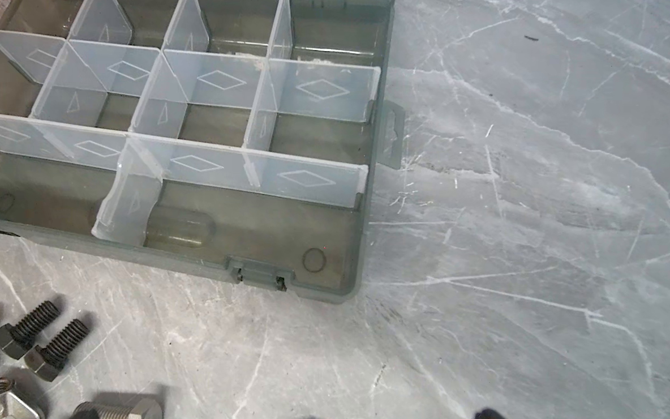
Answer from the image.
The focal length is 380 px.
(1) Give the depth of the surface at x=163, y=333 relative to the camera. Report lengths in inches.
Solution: Estimated at 9.2 in.
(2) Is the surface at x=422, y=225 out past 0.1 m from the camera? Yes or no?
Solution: Yes.
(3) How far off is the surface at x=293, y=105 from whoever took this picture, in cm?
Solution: It's 27.9 cm away.
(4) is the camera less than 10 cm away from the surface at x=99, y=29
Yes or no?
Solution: No.
